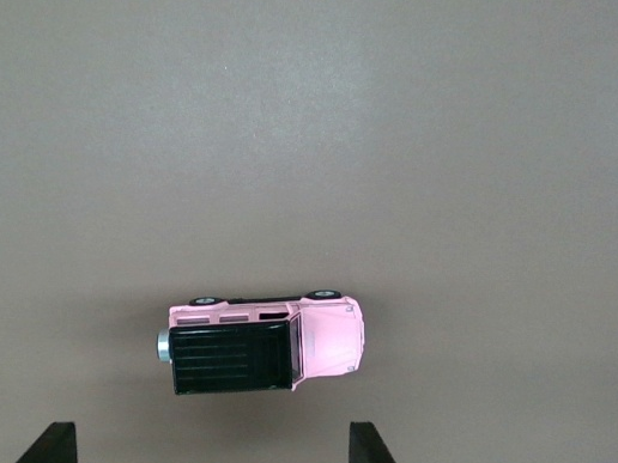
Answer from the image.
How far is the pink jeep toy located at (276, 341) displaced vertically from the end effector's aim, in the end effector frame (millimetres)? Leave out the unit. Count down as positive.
-4
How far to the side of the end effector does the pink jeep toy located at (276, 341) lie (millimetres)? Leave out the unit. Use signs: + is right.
29
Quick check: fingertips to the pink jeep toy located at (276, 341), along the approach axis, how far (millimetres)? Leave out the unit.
105
